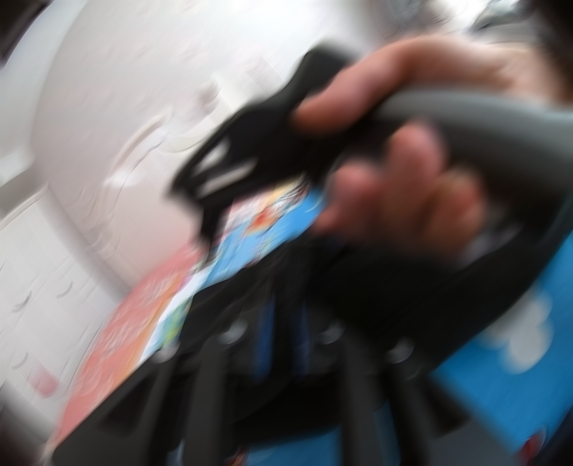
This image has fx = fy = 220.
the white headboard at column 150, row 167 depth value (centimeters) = 97.1
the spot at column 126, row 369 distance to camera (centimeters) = 39.6
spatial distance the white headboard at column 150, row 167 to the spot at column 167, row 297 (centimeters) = 74.8
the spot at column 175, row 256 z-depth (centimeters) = 105.4
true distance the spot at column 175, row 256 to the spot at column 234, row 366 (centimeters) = 113.9
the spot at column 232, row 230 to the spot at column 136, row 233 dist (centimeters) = 94.7
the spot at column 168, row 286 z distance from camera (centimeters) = 74.3
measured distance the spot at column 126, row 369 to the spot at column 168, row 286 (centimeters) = 38.6
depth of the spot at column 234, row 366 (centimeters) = 6.7
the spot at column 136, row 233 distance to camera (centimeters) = 118.3
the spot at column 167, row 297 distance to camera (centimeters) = 60.5
